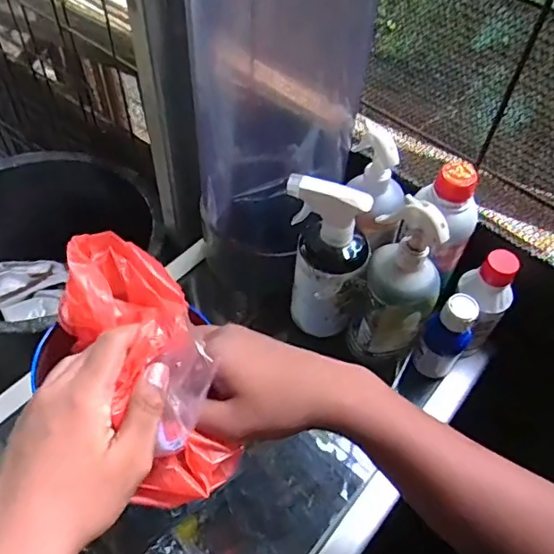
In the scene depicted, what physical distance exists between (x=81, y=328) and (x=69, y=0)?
0.718m

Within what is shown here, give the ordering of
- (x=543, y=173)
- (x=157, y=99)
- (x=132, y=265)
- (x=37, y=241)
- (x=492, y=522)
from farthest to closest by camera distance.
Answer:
(x=37, y=241) > (x=157, y=99) > (x=543, y=173) > (x=132, y=265) > (x=492, y=522)

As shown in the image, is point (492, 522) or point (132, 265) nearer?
point (492, 522)

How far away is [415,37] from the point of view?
0.487m

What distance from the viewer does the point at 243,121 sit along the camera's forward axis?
0.495 meters

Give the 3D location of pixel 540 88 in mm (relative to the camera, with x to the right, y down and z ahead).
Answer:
(216, -155, 433)

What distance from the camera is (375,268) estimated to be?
0.490 meters

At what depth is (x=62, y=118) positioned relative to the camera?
3.833 ft

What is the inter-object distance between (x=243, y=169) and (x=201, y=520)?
0.568m

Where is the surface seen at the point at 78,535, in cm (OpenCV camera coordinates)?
(-11.0, 14.3, 29.2)

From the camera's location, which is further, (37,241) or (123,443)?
(37,241)

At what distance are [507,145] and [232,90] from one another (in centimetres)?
25.4

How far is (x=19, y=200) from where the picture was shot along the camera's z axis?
3.546 feet

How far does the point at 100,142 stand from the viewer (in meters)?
1.108

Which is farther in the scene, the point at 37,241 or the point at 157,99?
the point at 37,241

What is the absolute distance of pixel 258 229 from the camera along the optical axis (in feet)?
1.920

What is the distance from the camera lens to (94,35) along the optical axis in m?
0.921

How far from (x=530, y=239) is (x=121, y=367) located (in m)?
0.405

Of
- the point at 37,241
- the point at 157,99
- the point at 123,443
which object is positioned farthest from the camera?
the point at 37,241

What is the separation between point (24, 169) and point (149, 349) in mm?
862

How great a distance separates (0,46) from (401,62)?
984mm

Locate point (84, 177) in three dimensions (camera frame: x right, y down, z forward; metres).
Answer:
(-0.429, -0.222, 1.171)

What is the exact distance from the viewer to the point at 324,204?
484 mm
